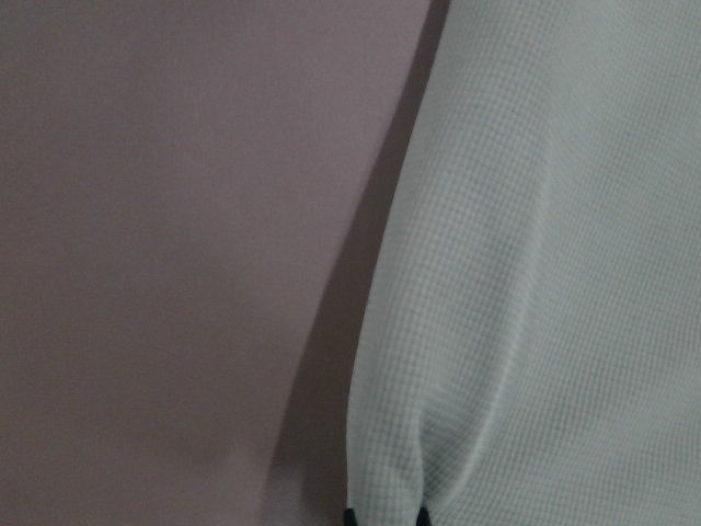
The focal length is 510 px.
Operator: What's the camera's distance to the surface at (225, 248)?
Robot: 0.154 meters
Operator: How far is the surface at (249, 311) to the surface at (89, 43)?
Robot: 0.092 meters
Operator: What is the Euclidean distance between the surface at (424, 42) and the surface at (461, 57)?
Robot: 0.016 meters
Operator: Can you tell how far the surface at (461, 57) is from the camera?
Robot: 0.162 meters
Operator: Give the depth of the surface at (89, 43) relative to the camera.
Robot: 0.149 meters
